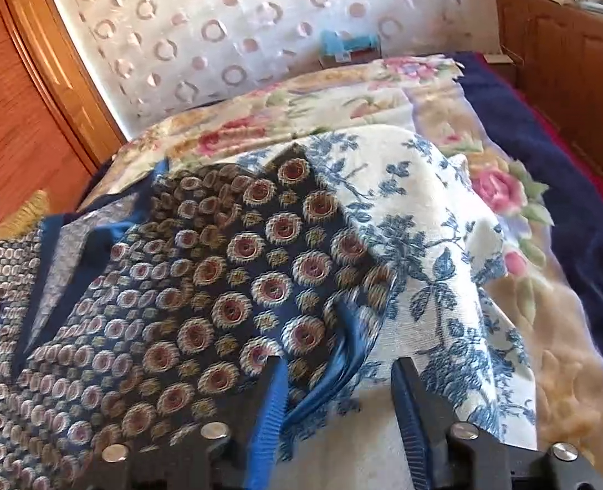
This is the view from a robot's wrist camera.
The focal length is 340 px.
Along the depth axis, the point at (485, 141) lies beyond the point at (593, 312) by 0.350 meters.
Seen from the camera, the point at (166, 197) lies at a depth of 0.288 meters.
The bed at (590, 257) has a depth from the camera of 0.390 meters.
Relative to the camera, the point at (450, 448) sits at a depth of 0.067 meters.
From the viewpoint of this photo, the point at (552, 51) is 1.145 meters away.
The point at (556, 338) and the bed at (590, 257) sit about 0.162 meters from each other.
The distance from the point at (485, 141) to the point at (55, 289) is 0.802 meters.
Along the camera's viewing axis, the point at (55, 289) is 0.281 meters out.
